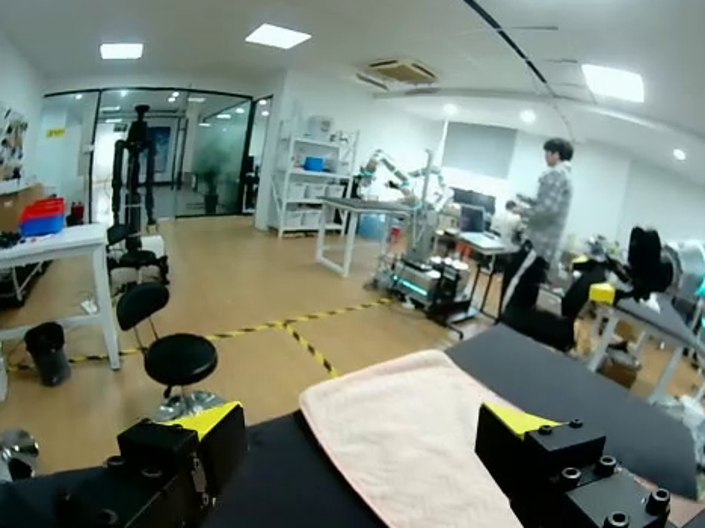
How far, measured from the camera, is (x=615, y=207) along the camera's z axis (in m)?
3.314

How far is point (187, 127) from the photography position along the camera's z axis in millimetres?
3698

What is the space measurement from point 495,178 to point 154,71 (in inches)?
205.42

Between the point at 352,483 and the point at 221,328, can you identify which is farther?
the point at 221,328

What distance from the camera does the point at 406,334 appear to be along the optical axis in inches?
85.43

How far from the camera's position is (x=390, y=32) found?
2470 mm

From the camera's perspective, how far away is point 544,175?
6.304ft

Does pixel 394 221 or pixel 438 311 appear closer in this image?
pixel 438 311

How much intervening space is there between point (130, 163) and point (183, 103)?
91.44 inches

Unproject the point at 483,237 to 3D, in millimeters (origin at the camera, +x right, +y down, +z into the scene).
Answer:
(1043, -221, 2398)

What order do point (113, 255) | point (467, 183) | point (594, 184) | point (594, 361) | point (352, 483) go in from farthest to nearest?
point (467, 183), point (594, 184), point (113, 255), point (594, 361), point (352, 483)

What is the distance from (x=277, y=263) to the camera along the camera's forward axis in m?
3.079

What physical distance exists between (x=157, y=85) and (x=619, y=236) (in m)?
6.499

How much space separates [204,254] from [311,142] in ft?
6.031

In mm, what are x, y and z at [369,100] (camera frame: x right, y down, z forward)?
(234, -2400, 4241)

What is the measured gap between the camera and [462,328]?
92.91 inches

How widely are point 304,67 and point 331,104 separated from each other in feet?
2.184

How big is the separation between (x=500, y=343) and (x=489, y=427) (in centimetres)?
71.5

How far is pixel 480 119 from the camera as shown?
4.380 m

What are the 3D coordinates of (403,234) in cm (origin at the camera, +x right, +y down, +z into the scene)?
(72.3, -41.9, 447.9)

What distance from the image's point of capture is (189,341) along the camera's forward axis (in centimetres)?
109.6

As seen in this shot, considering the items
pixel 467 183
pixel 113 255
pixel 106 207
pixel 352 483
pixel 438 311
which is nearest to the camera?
pixel 352 483

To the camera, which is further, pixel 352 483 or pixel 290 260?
pixel 290 260
